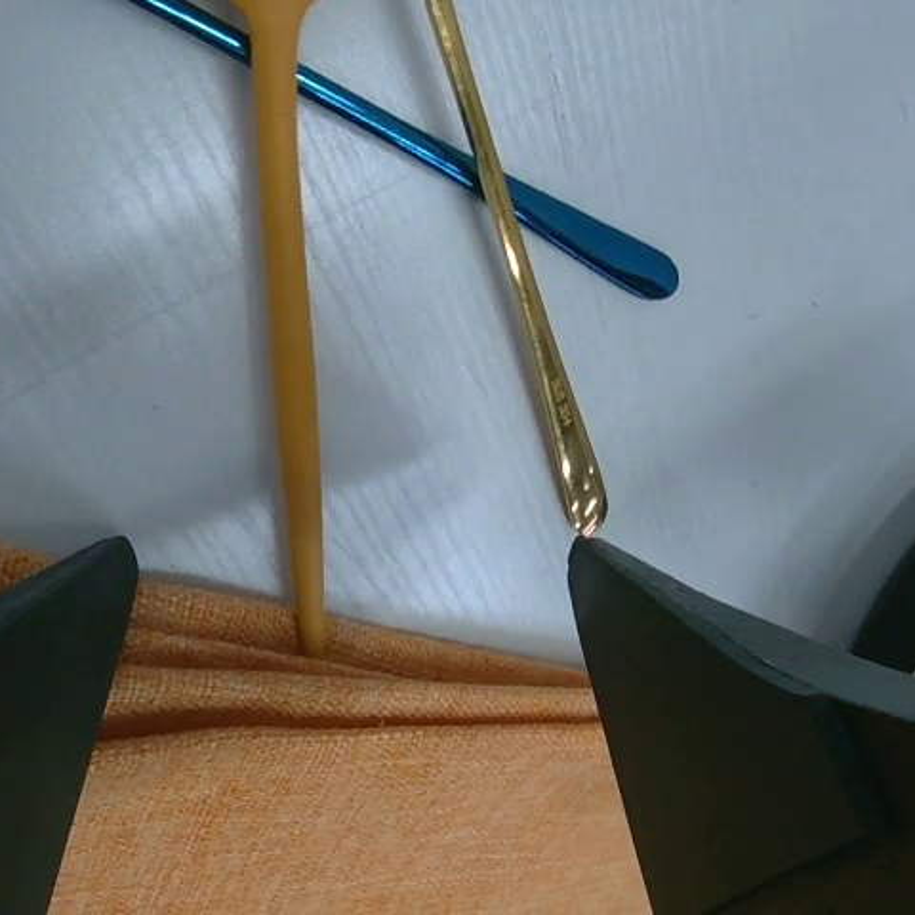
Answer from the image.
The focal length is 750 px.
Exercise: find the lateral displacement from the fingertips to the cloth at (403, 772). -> About 1.4 cm right, I think.
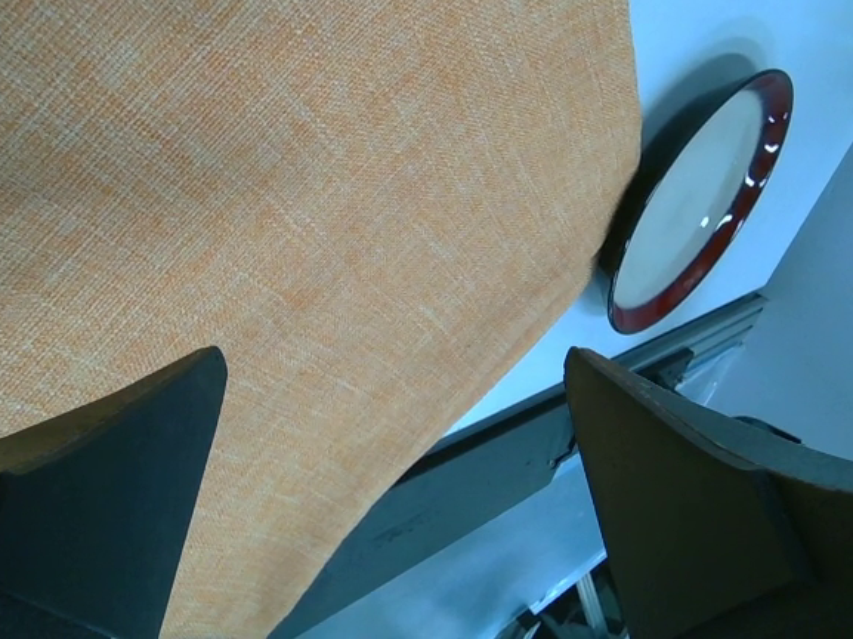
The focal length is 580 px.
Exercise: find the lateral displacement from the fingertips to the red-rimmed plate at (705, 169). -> About 21.8 cm right, I think.
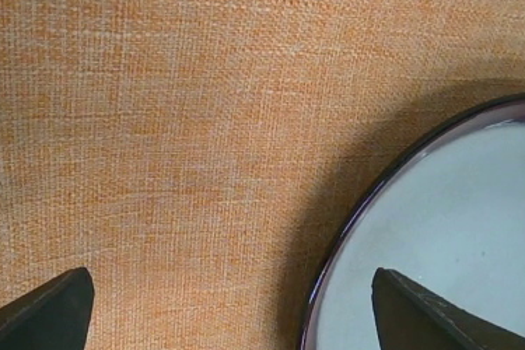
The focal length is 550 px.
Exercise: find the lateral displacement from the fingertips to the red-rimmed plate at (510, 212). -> About 13.2 cm right, I think.
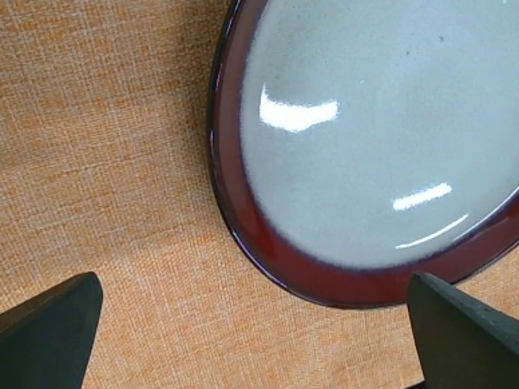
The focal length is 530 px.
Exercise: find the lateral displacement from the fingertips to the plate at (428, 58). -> About 6.9 cm right, I think.
